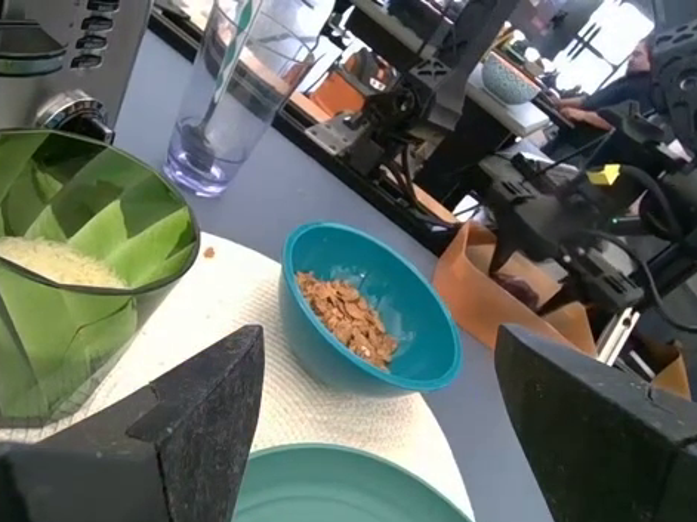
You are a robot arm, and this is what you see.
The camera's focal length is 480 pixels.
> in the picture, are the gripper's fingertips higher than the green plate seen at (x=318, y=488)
Yes.
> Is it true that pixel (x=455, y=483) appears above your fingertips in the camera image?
No.
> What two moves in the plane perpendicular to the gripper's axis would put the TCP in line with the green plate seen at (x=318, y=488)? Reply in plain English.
Go 2.1 centimeters left and 15.3 centimeters down.
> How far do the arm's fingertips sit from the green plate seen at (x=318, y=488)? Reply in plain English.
The green plate is 19.3 centimeters away.
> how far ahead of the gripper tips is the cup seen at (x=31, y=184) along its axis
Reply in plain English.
Around 10.7 centimeters forward.
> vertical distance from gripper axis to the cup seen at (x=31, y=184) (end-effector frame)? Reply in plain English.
Looks like 2.1 centimeters up.
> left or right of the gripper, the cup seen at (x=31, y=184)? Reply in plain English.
Hmm, left.
